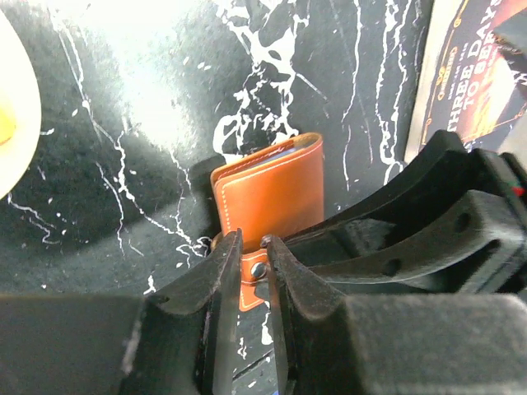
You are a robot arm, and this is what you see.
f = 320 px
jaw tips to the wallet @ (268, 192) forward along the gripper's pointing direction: 1.5 in.
